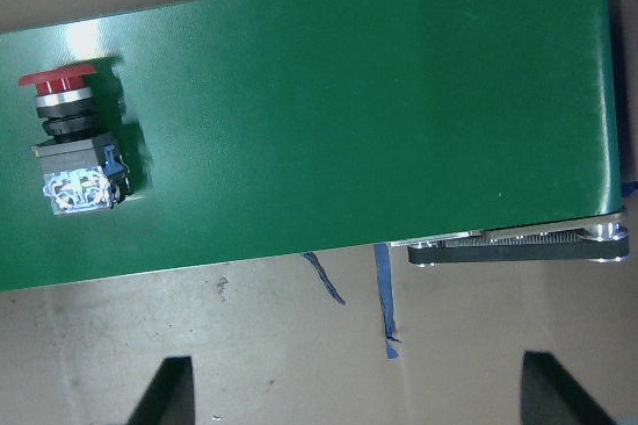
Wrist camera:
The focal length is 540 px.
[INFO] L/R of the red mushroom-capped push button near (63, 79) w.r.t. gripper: left
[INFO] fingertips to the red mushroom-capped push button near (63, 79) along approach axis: 15 cm
